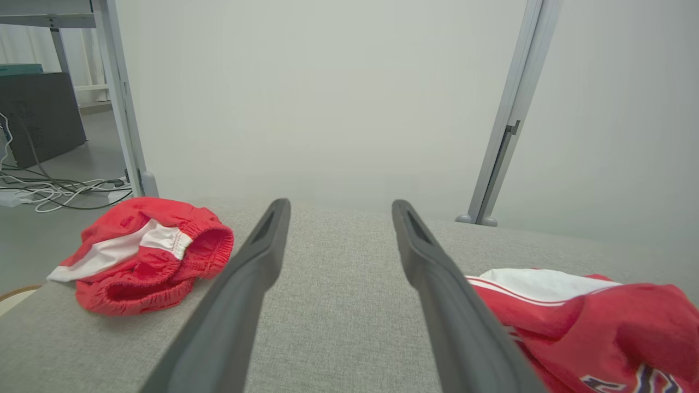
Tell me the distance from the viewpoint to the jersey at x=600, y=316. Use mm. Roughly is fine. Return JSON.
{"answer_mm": 153}

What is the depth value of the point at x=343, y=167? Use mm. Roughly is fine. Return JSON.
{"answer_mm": 729}

